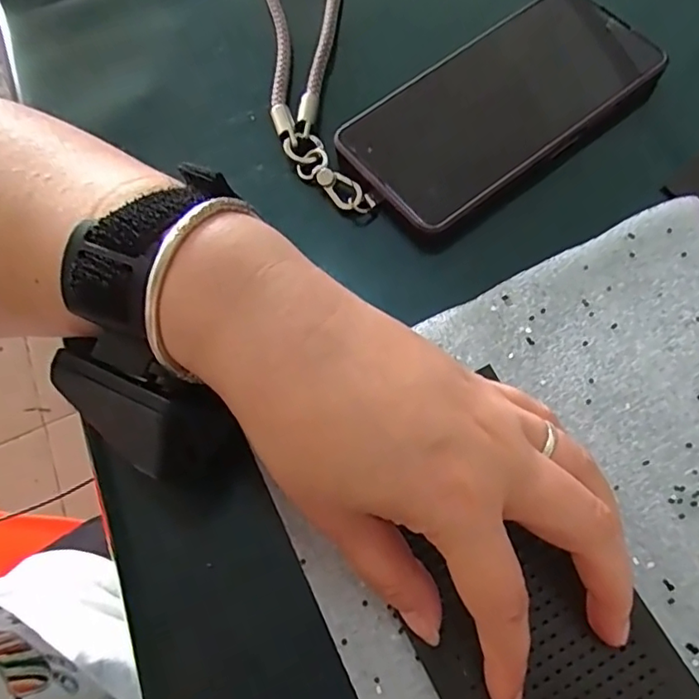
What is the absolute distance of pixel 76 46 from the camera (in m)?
0.351

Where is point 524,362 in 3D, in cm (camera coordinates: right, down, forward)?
(7.6, 0.6, 24.5)

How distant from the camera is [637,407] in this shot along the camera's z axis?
228mm

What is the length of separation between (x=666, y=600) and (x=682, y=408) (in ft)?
0.245

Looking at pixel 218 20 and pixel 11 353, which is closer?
pixel 218 20

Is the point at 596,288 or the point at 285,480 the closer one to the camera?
the point at 285,480

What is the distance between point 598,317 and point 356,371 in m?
0.132

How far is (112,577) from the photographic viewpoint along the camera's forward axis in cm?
45.7

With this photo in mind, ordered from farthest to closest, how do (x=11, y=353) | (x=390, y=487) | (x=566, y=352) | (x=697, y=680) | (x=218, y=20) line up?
(x=11, y=353), (x=218, y=20), (x=566, y=352), (x=697, y=680), (x=390, y=487)

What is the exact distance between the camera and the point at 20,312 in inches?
9.22

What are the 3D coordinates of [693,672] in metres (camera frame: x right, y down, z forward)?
(0.123, 0.115, 0.195)

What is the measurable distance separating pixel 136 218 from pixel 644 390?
20.3cm

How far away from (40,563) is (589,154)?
498 millimetres

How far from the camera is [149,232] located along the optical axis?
182mm

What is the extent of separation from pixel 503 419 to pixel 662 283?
12.1 cm

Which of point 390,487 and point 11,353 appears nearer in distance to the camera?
point 390,487

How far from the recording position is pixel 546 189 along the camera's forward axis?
0.978 ft

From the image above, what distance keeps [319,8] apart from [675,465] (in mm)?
295

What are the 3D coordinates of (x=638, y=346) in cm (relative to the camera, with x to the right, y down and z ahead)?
(12.4, -0.1, 23.8)

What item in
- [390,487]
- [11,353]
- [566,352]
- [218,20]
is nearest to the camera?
[390,487]

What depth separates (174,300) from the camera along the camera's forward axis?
0.177m

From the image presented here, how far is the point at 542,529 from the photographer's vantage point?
0.583 ft

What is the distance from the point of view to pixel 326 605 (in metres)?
0.213
